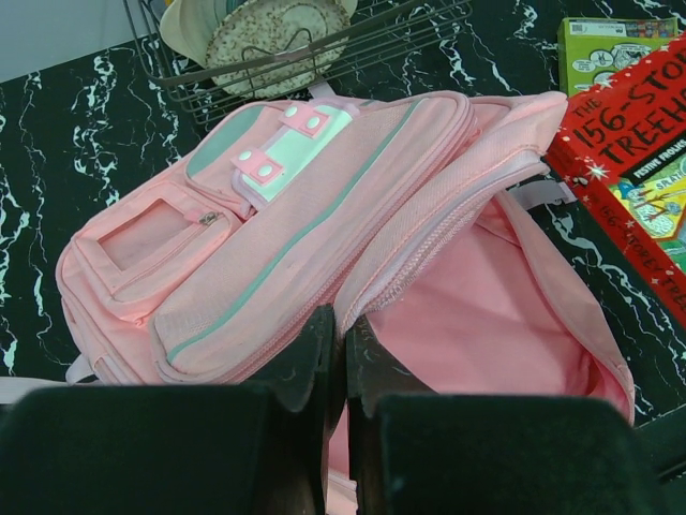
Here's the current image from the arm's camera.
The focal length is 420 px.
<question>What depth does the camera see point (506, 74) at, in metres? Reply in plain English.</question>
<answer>Point (506, 74) sits 0.535 metres from the camera.</answer>
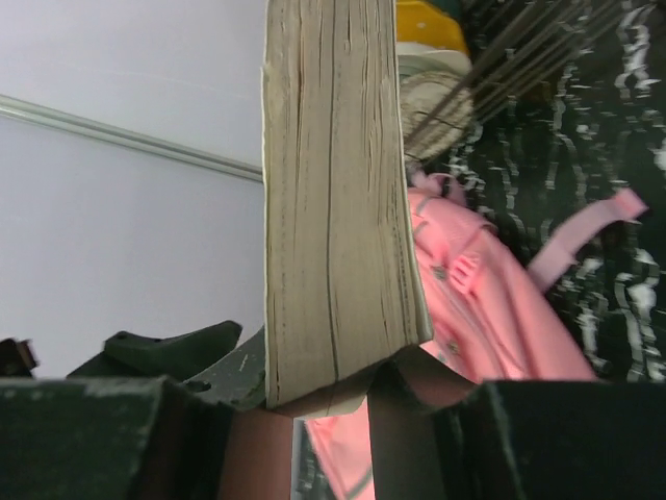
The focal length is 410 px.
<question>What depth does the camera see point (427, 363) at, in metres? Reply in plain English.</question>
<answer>Point (427, 363) sits 0.086 metres from the camera.</answer>
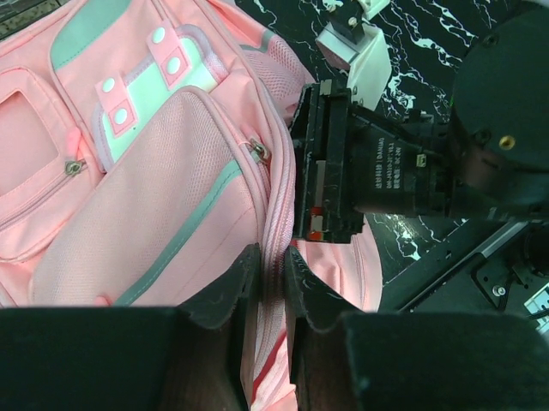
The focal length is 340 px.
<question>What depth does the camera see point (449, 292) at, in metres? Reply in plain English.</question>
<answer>Point (449, 292) sits 0.423 metres from the camera.</answer>
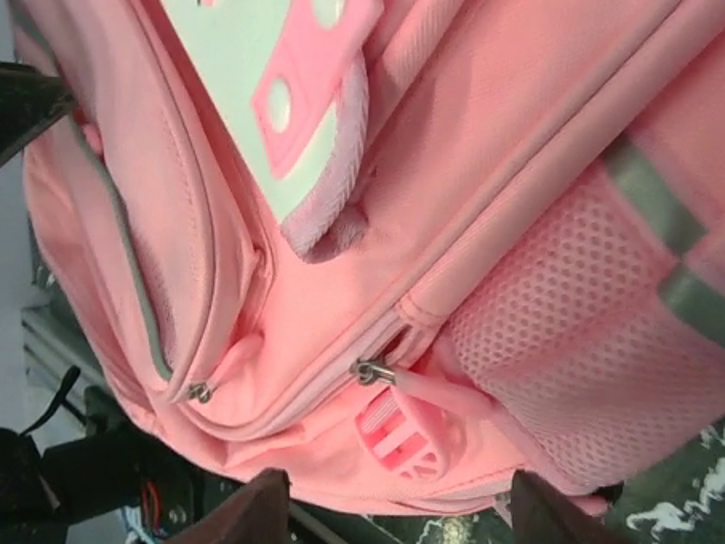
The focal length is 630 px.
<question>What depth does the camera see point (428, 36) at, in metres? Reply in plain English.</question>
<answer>Point (428, 36) sits 0.142 metres from the camera.</answer>
